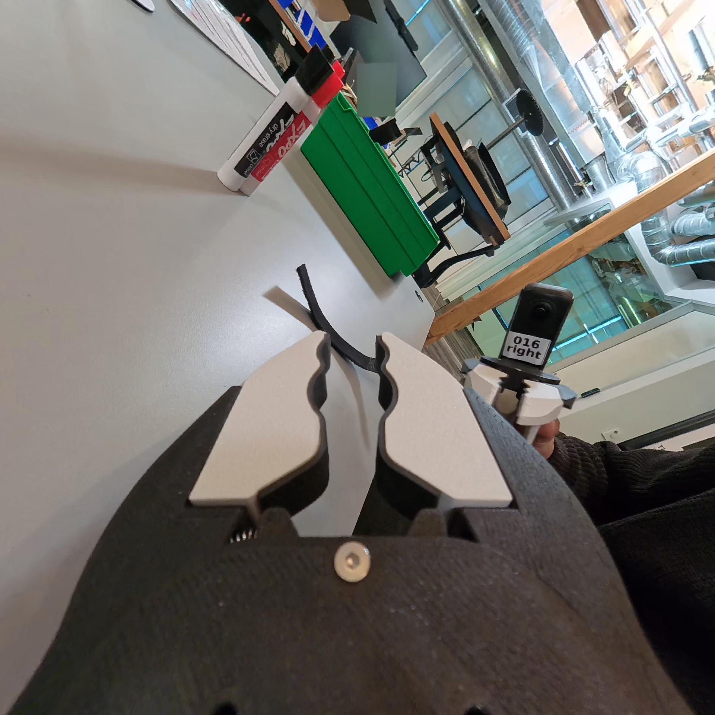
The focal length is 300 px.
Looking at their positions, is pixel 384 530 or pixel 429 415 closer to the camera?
pixel 429 415

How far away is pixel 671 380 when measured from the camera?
2.400 meters

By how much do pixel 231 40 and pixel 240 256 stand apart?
22.39 inches

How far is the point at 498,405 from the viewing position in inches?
10.45

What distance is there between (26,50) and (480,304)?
3.024 meters

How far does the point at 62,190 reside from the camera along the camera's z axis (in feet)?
0.439

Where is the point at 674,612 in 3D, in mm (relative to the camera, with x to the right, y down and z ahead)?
(243, 196, 230)

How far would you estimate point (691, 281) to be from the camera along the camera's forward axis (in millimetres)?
3376

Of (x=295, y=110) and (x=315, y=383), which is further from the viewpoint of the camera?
(x=295, y=110)

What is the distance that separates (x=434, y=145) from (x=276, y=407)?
215.2cm

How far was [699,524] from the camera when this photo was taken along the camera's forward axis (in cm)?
22.7

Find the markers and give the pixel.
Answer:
[270, 143]

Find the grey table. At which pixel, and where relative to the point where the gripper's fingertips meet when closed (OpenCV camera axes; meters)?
[116,309], offset (-0.100, -0.011, -0.019)

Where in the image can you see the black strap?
(329,329)

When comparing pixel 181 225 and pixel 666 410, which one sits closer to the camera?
pixel 181 225

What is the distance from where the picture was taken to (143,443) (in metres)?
0.109

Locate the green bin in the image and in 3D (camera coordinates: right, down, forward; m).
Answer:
(367,186), at (0.017, -0.285, 0.498)

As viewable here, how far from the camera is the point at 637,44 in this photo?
2997mm

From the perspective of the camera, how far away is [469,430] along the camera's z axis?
0.261 ft

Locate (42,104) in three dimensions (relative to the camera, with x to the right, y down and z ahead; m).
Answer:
(-0.155, -0.124, 0.148)

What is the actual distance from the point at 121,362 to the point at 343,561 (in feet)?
0.379
